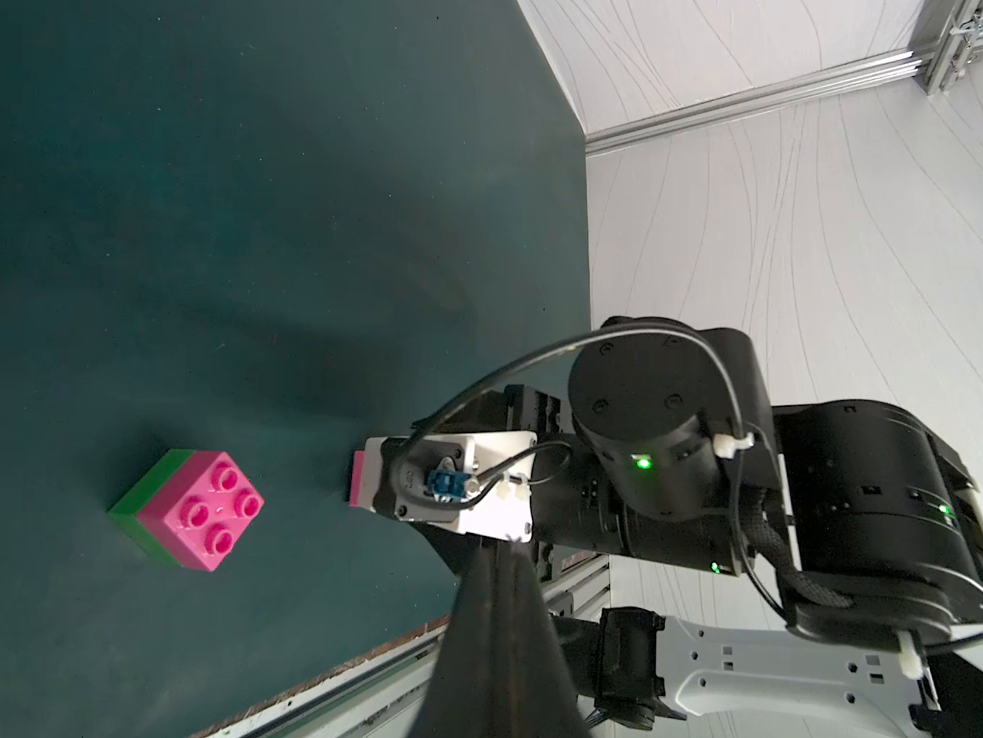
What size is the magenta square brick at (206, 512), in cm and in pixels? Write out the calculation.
Physical size: about 3.6 cm
Opposite edges: (170, 478), (237, 541)
Size in the image = sqrt((237 - 170)^2 + (541 - 478)^2) = 92 px
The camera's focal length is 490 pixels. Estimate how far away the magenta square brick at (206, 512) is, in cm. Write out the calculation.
Distance from the camera = focal length * physical size / size in the image = 490 * 3.6 / 92 = 19.2 cm
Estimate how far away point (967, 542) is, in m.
0.20
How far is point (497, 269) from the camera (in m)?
0.54
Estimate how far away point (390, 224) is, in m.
0.38
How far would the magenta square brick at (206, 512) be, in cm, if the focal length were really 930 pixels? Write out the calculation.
Distance from the camera = focal length * physical size / size in the image = 930 * 3.6 / 92 = 36.4 cm
